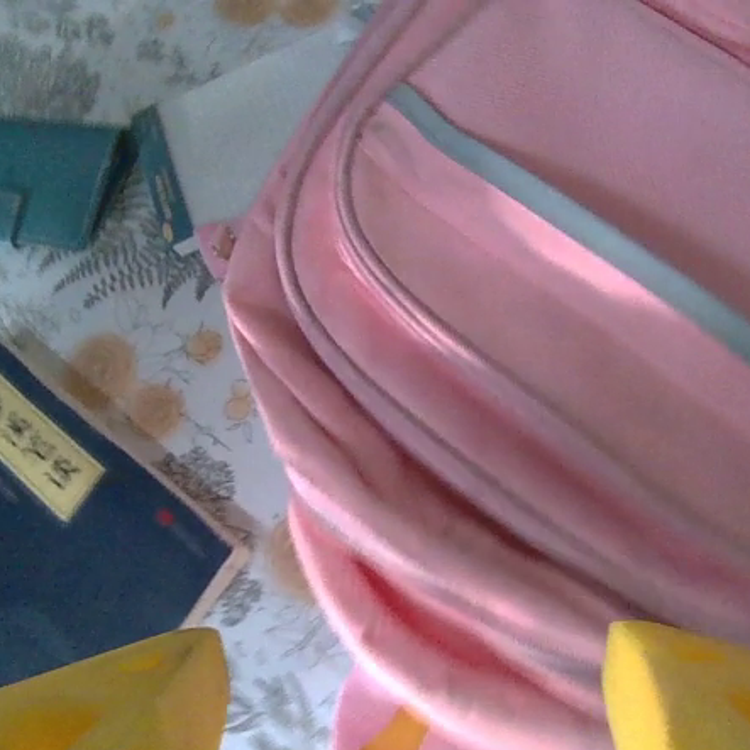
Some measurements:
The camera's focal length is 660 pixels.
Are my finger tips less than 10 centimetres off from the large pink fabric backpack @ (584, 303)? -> Nope
